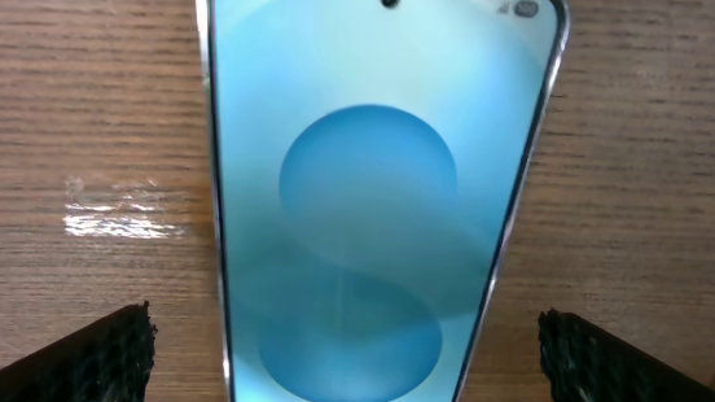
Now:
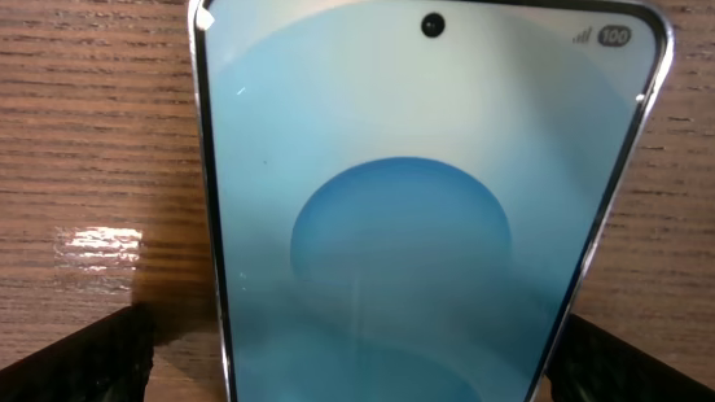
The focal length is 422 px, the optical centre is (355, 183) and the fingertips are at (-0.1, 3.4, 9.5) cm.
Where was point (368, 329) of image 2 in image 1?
[337, 258]
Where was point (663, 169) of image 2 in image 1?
[569, 113]
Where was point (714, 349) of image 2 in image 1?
[628, 274]
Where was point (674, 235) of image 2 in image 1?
[584, 171]
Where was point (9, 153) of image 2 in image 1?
[30, 110]
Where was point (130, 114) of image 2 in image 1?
[133, 74]
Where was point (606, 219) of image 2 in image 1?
[530, 159]
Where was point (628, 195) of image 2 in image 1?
[545, 136]
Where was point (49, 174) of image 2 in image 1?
[64, 127]
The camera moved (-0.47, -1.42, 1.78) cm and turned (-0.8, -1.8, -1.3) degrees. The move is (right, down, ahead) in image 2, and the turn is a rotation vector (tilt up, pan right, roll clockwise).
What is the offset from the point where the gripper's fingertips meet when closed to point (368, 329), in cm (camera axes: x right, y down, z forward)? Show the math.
Same point in image 1: (337, 258)
Lens distortion: small
Without the rotation = (337, 258) rotated by (0.8, 1.8, 1.3) degrees = (349, 252)
Parallax in y = 252 - 329 = -77 px
Pixels from centre = 252 - 183 = 69 px
Depth = (focal length · move down - pixels from centre · move ahead) / parallax = (422 · (-1.42) - 69 · 1.78) / (-77) = (-599.24 - 122.82) / (-77) = -722.06 / (-77) = 9.4 cm
Right of the camera = (x - centre x) · depth / focal length = (368 - 355) · 9.4 / 422 = 0.3 cm
Down from the camera = (y - centre y) · depth / focal length = (329 - 183) · 9.4 / 422 = 3.3 cm
From the fingertips = (right, down, depth) - fingertips = (0.3, 3.3, 9.4) - (-0.1, 3.4, 9.5) = (0.4, -0.1, -0.1) cm
Would the fingertips close on that exact spot? yes
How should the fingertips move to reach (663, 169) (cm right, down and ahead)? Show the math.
Same point in image 1: (569, 113)
Lens distortion: small
Without the rotation = (569, 113) rotated by (0.8, 1.8, 1.3) degrees = (588, 111)
Parallax in x = 588 - 663 = -75 px
Pixels from centre = 588 - 355 = 233 px
Depth = (focal length · move right - pixels from centre · move ahead) / parallax = (422 · (-0.47) - 233 · 1.78) / (-75) = (-198.34 - 414.74) / (-75) = -613.08 / (-75) = 8.2 cm
Right of the camera = (x - centre x) · depth / focal length = (663 - 355) · 8.2 / 422 = 6.0 cm
Down from the camera = (y - centre y) · depth / focal length = (169 - 183) · 8.2 / 422 = -0.3 cm
From the fingertips = (right, down, depth) - fingertips = (6.0, -0.3, 8.2) - (-0.1, 3.4, 9.5) = (6.1, -3.7, -1.3) cm
Would the fingertips close on that exact spot? no
